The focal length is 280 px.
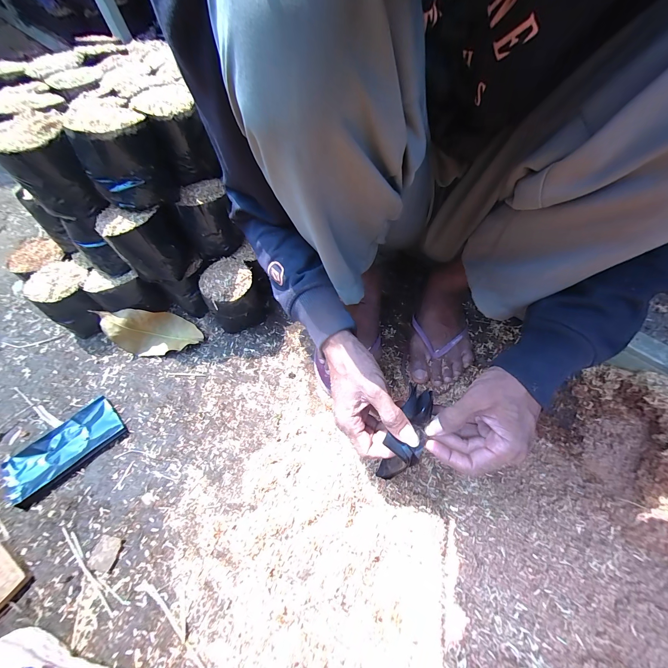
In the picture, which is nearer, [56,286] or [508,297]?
[508,297]

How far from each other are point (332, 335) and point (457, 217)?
0.709 ft

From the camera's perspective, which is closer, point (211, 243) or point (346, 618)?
point (346, 618)

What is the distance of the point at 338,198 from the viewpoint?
0.751ft

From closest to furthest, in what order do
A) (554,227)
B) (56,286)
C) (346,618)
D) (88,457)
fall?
(554,227), (346,618), (88,457), (56,286)

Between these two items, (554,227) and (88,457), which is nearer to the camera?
(554,227)

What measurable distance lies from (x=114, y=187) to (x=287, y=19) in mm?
363

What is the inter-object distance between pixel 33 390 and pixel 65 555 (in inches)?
11.04

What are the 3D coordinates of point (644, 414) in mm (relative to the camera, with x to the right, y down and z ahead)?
(441, 115, 402)

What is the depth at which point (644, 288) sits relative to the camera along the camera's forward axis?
0.249 m

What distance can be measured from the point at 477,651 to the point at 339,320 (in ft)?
1.176

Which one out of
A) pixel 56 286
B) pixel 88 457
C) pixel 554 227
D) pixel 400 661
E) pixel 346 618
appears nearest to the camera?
pixel 554 227

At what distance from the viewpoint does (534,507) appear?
35.2 cm

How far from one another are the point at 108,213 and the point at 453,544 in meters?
0.636

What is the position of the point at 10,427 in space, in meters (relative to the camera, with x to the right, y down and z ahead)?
(-0.515, 0.149, 0.451)

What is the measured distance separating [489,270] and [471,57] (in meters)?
0.194

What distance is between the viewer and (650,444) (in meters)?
0.382

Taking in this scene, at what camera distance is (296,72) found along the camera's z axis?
0.148 metres

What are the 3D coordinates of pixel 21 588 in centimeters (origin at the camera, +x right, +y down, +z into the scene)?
(-37.7, 30.7, 34.2)

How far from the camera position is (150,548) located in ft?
1.205

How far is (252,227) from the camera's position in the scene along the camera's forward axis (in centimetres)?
37.3

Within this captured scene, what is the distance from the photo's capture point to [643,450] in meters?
0.382

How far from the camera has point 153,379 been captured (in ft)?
1.639
